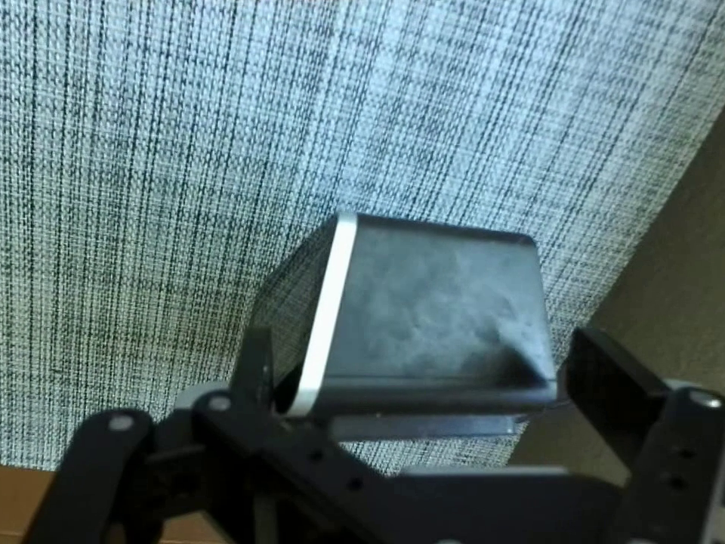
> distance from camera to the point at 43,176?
about 0.218 m
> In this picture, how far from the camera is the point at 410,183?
about 0.240 m
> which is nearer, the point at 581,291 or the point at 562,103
the point at 562,103
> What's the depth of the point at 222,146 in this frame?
about 0.221 m
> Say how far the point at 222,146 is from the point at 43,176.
about 0.075 m
